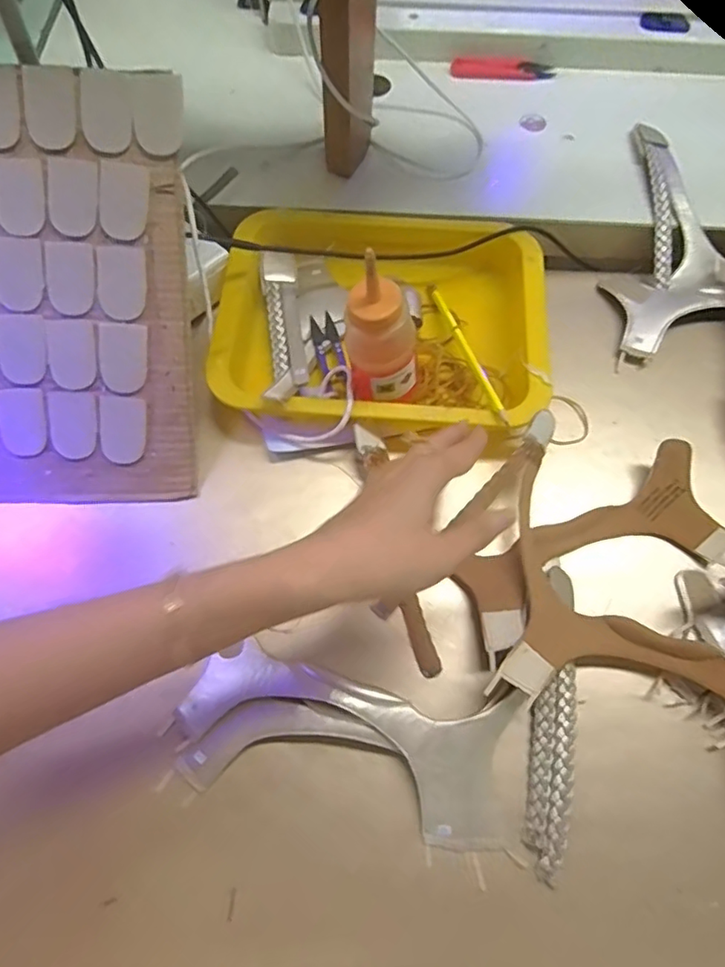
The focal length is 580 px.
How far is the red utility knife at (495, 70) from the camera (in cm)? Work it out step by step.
Edges: (449, 68), (554, 72)
Physical span across the line of sight: about 10.7 cm
Span in the image = sqrt((554 - 449)^2 + (72 - 68)^2) = 105 px
Depth = focal length * physical span / span in the image = 580 * 10.7 / 105 = 59.1 cm
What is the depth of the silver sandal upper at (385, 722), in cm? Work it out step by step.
Edges: (180, 750), (574, 778)
Physical span across the line of sight: about 24.7 cm
Span in the image = sqrt((574 - 180)^2 + (778 - 750)^2) = 395 px
Depth = focal length * physical span / span in the image = 580 * 24.7 / 395 = 36.3 cm
